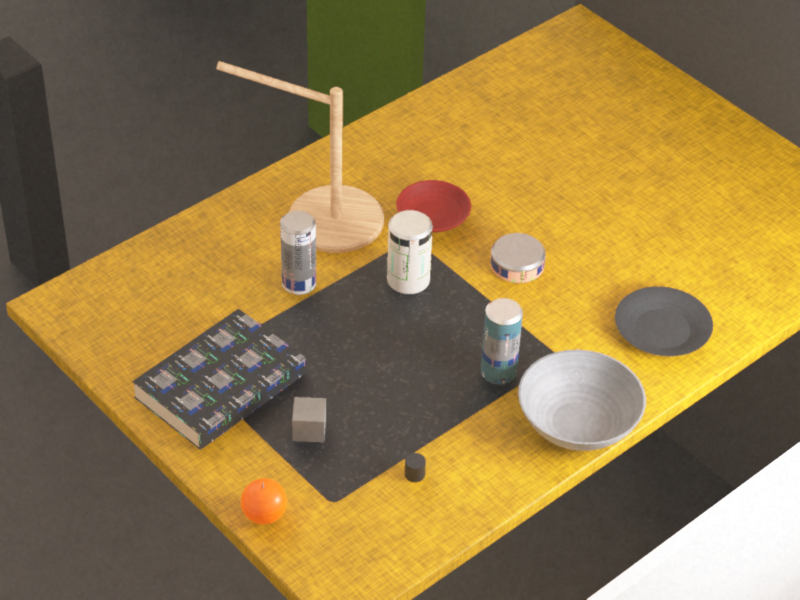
### Of the plate near x=664, y=321 and the spot at x=446, y=34, which is a longer way from the camera?
The spot at x=446, y=34 is further away.

### Of the spot at x=498, y=127 and the can near x=501, y=341, which is a longer way from the camera?
The spot at x=498, y=127 is further away.

### Of the spot at x=517, y=577 and the spot at x=410, y=213, which is a longer way from the camera?
The spot at x=517, y=577 is further away.

### Guess how far the bowl near x=436, y=203 is from the lens. Use cm.
301 cm or so.

### Measure the straight-line distance from the plate near x=664, y=321 to the can near x=501, y=341. Use cm.
Roughly 31 cm.

### From the camera, how far is the spot at x=411, y=267, in cm?
Roughly 282 cm from the viewpoint.

### What's the camera's distance to the spot at x=640, y=399, in cm?
265 cm.

